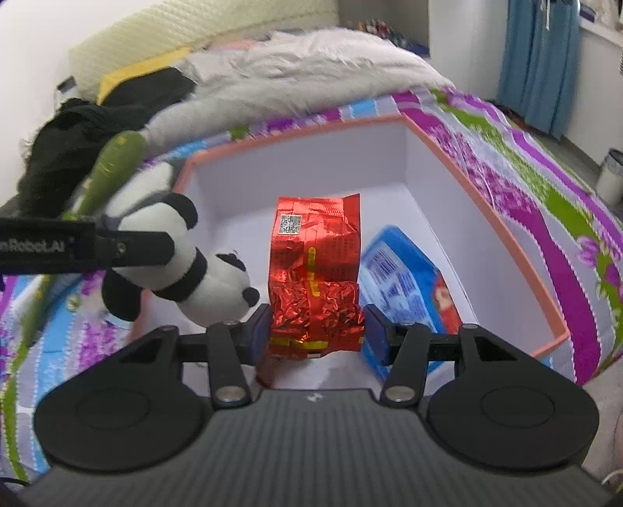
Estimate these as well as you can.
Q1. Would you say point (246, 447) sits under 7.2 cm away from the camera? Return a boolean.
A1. true

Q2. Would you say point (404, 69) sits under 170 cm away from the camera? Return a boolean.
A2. true

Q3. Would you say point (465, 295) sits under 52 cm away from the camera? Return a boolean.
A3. true

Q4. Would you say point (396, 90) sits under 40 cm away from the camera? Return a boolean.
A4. false

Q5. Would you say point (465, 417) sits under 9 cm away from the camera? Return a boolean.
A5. true

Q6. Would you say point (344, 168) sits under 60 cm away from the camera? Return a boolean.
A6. true

